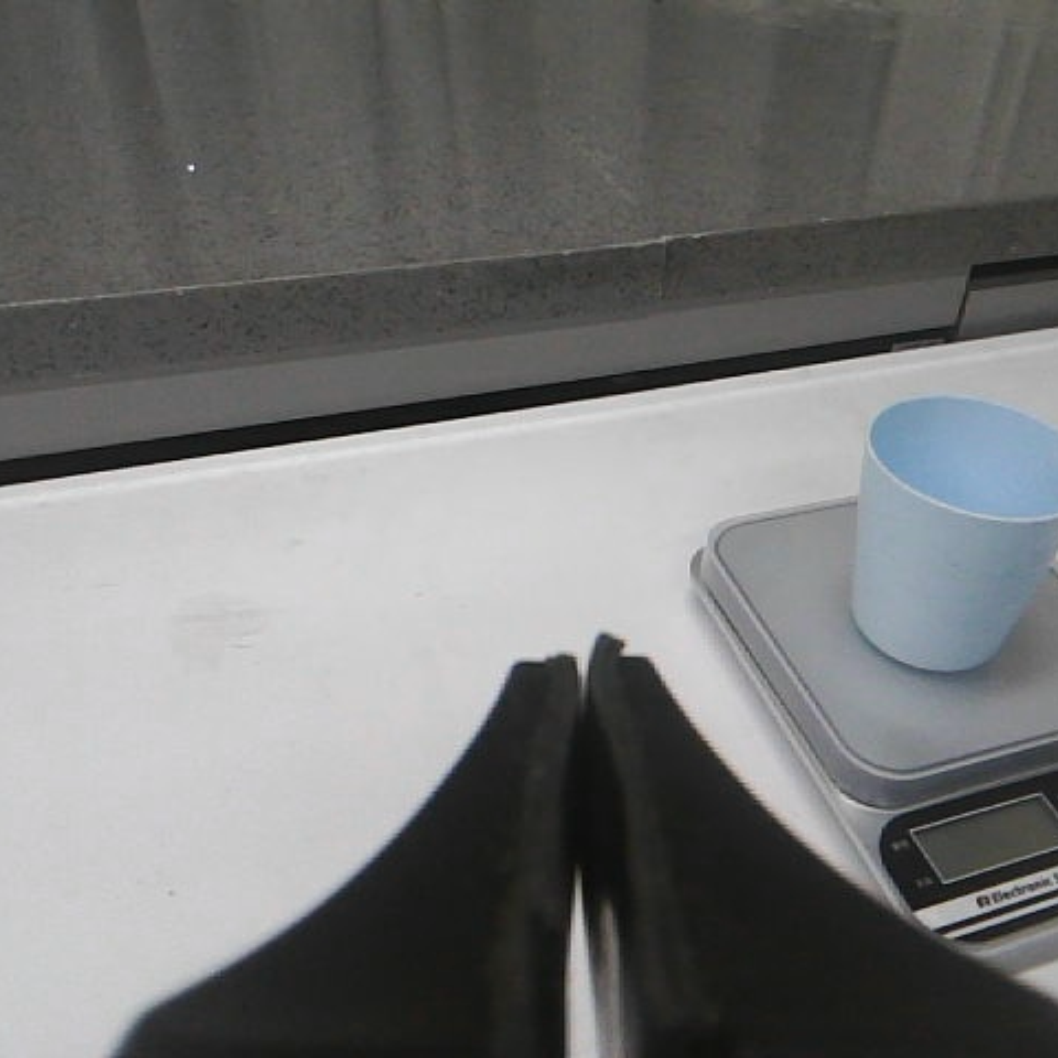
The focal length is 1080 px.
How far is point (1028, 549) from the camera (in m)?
0.360
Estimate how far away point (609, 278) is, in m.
0.577
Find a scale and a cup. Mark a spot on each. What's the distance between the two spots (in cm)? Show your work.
Scale: pixel (1019, 728), depth ≈ 39.0 cm
Cup: pixel (966, 530), depth ≈ 35.4 cm
Gap across the image ≈ 7.9 cm
Depth gap = 39.0 - 35.4 = 3.6 cm
Distance = sqrt(gap across the image^2 + depth gap^2) = sqrt(7.9^2 + 3.6^2) = 8.7 cm
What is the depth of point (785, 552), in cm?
46.4
